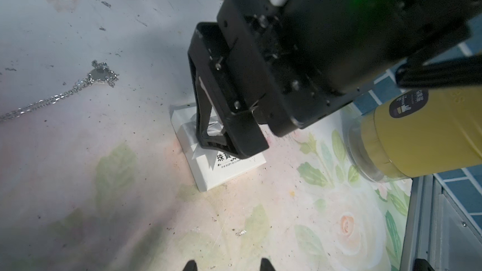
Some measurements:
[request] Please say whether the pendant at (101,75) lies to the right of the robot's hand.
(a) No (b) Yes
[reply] (a)
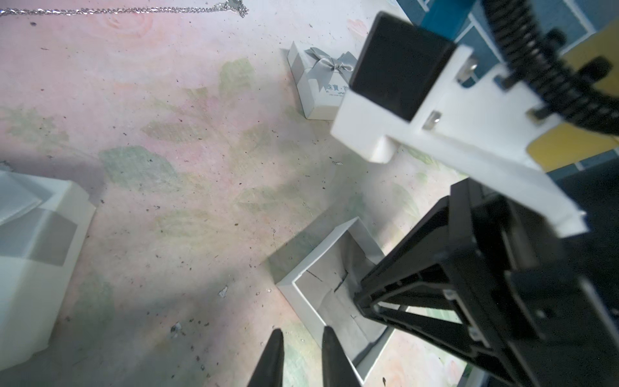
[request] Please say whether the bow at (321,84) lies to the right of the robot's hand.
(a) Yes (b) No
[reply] (a)
